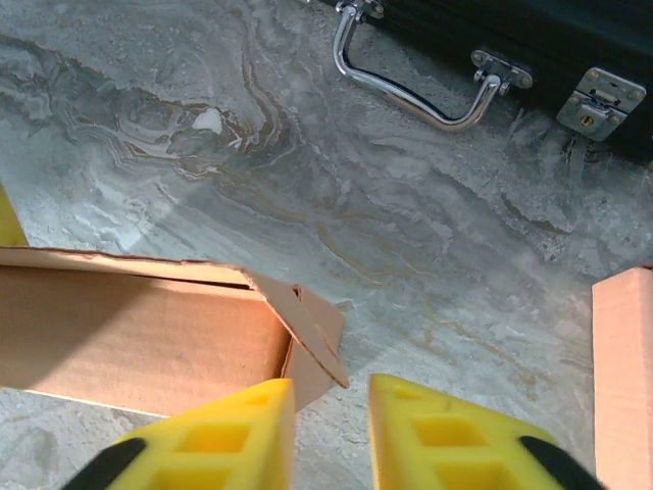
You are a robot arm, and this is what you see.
Which one is more distant from the lens: the silver latch at pixel 600,99 or the curved metal handle at pixel 409,96?
=> The curved metal handle.
What's the length of the vector from the black case at pixel 490,26 to the curved metal handle at pixel 409,96? Report lengths in mm.
=> 54 mm.
How far into the scene is the marbled grey worktop at pixel 459,255, counting from the camera? Report lengths in mm.
=> 214 mm.
Does the black case at pixel 490,26 or the point at 63,290 sit farther from the camera?
=> The black case at pixel 490,26.
is the point at 414,68 closer than 200 mm to the camera
=> No.
